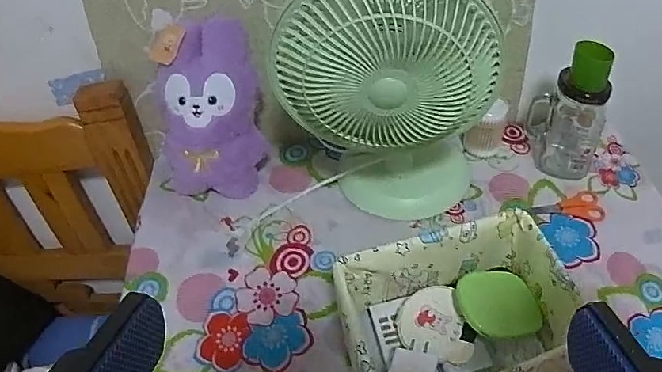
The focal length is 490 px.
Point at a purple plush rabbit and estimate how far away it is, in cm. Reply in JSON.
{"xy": [214, 146], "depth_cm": 57.5}
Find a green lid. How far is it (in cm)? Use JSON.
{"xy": [593, 58], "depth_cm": 55.0}
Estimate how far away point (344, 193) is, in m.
0.62
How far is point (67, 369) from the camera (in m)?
0.08
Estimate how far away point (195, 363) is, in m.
0.45
